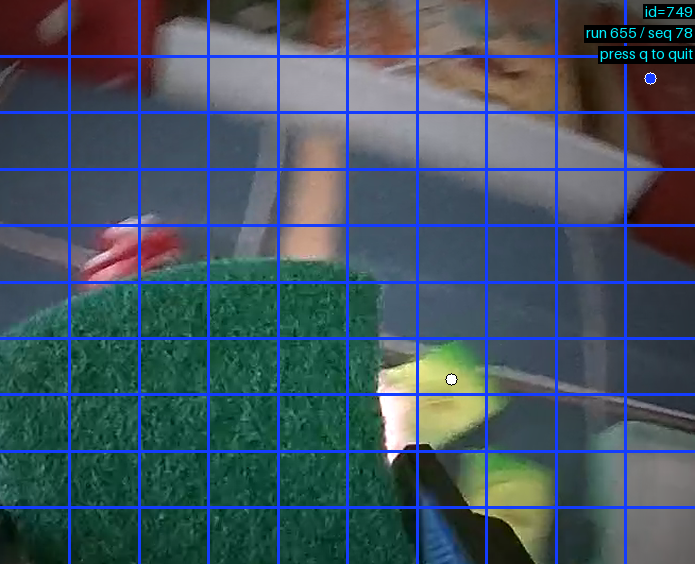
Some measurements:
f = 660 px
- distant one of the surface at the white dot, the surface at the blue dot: surface at the blue dot
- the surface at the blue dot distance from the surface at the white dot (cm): 46
